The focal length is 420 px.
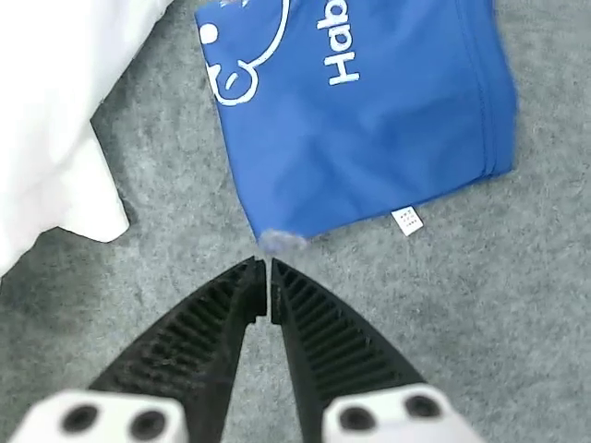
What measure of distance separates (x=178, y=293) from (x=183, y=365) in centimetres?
19.0

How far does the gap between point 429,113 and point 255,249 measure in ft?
0.46

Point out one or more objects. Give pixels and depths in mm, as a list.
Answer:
- blue shirt (369, 121): 257 mm

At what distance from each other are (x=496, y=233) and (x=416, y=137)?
88 mm

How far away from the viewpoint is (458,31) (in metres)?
0.25

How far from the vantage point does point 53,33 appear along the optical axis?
0.876 ft

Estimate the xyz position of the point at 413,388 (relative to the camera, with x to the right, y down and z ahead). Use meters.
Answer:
(0.023, 0.033, 0.081)

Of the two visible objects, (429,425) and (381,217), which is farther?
(381,217)

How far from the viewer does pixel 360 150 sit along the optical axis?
0.847 feet

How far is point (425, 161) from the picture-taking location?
261 mm

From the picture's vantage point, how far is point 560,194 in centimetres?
28.4

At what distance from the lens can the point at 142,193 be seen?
27.0 centimetres

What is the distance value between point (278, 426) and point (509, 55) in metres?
0.29

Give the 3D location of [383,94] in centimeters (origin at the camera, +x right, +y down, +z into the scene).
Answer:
(5.7, -7.4, 25.7)

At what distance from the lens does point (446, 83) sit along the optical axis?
0.839 feet

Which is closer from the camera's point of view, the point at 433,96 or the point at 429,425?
the point at 429,425

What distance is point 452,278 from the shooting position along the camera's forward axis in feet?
0.93

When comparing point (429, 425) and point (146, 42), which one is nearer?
point (429, 425)
